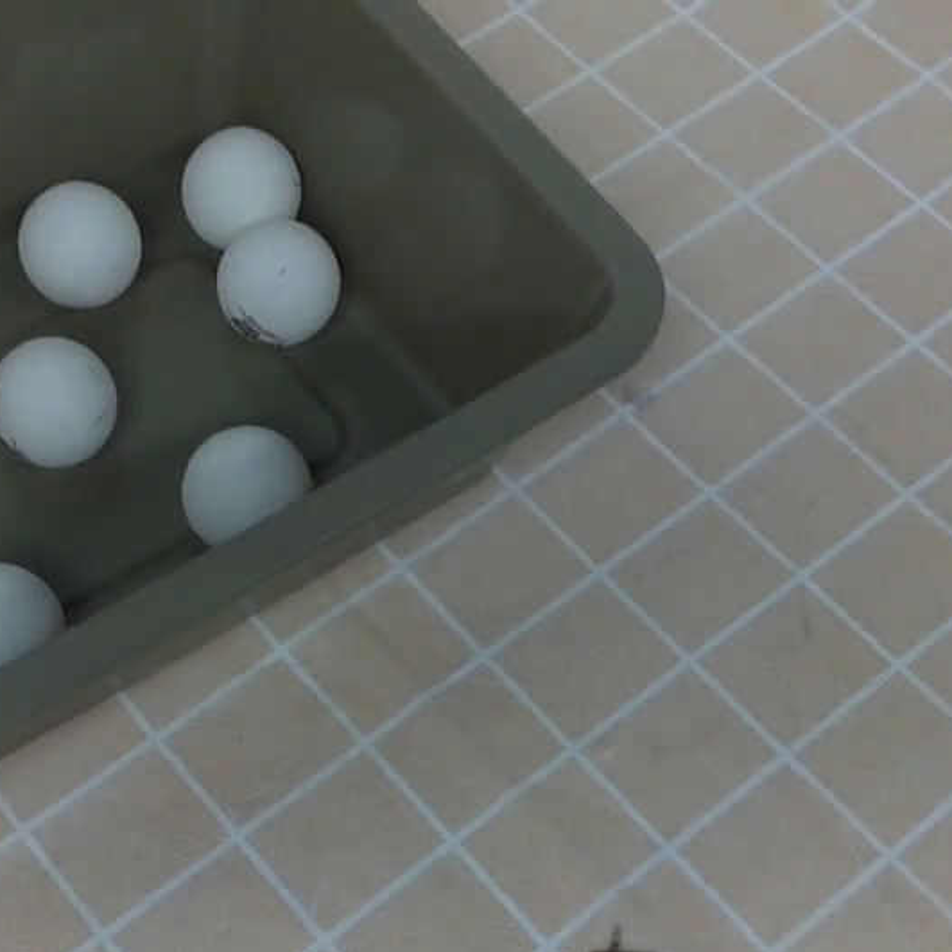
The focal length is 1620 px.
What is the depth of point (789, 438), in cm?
52.7
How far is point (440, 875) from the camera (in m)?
0.460
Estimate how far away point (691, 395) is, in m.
0.535
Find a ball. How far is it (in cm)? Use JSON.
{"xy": [81, 235], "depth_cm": 51.8}
